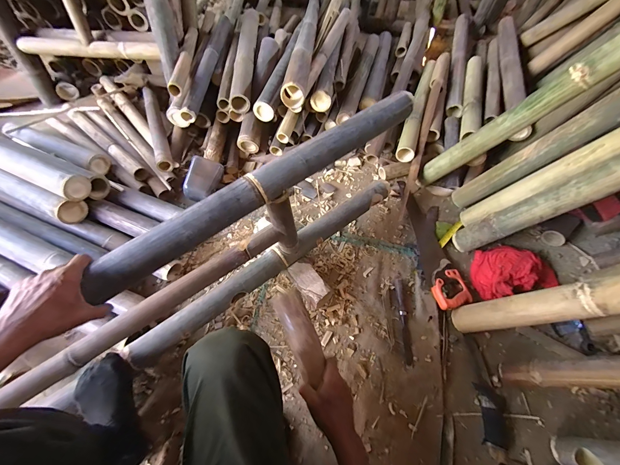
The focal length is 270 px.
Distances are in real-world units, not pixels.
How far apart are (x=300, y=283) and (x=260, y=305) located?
133mm

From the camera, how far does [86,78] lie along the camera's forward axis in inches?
50.55

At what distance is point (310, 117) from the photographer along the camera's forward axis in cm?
117.3

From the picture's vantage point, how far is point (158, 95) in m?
1.25

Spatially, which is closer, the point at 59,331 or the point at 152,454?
the point at 59,331

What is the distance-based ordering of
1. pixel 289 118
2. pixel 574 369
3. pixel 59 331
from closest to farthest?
pixel 59 331 < pixel 574 369 < pixel 289 118

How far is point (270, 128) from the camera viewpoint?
1039 mm

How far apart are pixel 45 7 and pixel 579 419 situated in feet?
7.22

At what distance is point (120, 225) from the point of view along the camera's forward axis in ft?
2.69

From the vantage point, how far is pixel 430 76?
3.779 ft

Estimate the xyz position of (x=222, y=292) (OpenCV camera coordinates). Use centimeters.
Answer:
(-22.8, 15.6, 70.0)

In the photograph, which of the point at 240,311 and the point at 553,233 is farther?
the point at 553,233

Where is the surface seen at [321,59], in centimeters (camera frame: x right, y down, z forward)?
(4.3, -63.1, 97.6)

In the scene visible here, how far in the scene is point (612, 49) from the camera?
1.931 feet

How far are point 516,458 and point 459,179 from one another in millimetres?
794

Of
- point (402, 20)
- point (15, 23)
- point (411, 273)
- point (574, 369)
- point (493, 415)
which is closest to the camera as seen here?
point (574, 369)

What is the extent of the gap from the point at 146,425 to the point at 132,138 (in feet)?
3.23

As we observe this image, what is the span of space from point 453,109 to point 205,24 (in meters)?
1.21

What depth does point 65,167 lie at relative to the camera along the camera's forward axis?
0.82m

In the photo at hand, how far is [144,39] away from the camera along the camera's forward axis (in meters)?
1.08

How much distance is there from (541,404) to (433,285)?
1.197 ft

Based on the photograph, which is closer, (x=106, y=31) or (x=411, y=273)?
(x=411, y=273)

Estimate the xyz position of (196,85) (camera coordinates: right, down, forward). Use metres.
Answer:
(-0.426, -0.555, 1.010)
